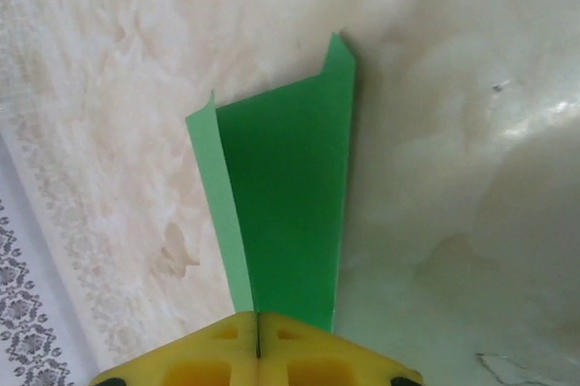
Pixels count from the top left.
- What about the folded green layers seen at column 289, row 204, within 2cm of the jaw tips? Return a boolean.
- False
